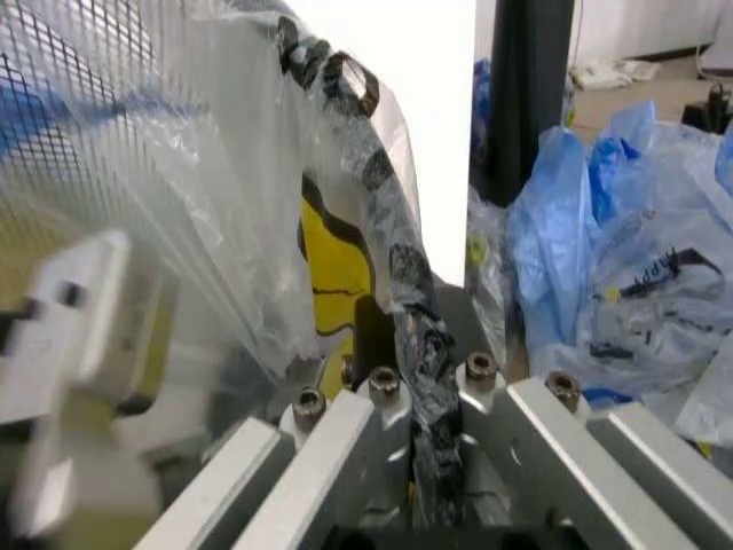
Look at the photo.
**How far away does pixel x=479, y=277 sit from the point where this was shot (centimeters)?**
70 centimeters

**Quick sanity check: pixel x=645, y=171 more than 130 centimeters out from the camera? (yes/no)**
no

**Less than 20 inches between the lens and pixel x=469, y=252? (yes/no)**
no

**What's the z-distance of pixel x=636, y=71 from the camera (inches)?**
90 inches

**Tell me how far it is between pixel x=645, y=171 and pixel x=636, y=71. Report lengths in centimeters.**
218 centimeters

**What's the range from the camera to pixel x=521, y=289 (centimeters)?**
67 centimeters

